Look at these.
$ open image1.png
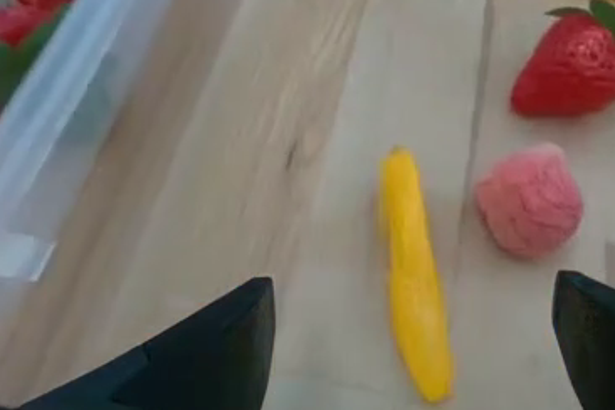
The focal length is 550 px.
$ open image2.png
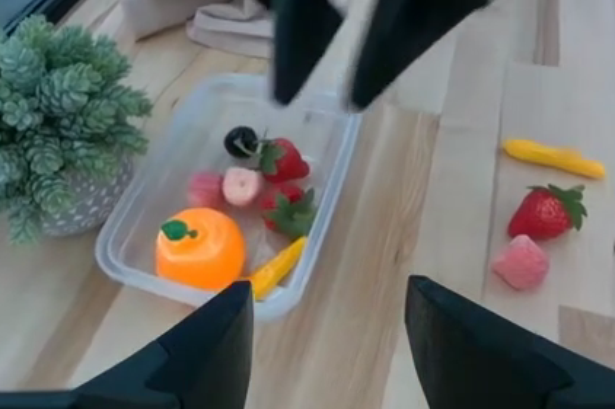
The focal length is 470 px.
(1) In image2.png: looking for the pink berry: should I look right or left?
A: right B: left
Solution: A
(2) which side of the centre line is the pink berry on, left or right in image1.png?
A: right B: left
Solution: A
